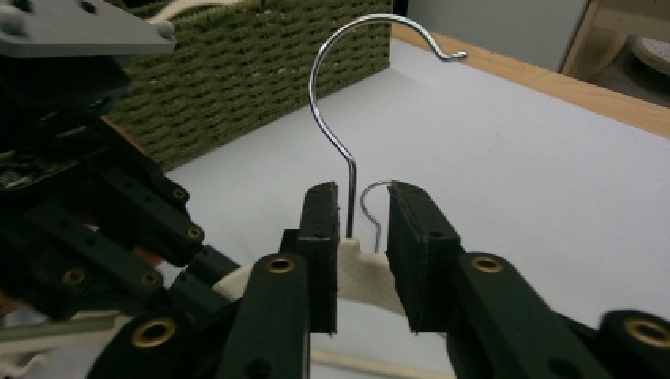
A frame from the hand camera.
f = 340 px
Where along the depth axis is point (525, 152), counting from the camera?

30.4cm

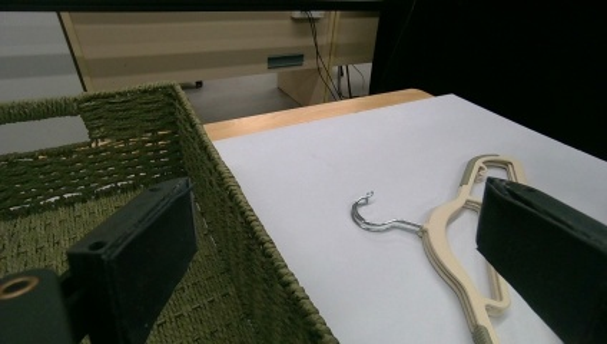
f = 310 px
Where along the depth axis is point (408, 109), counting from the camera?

62.8cm

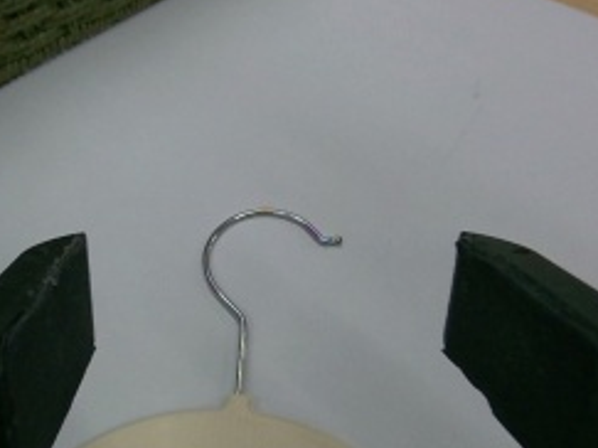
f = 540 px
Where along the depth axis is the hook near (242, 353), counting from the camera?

17.7cm

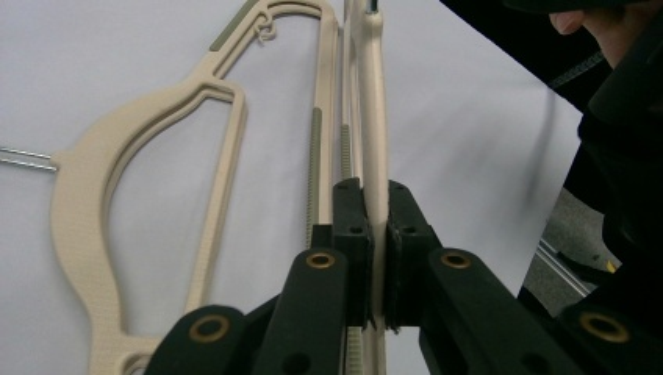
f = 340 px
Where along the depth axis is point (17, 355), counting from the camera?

12.0cm

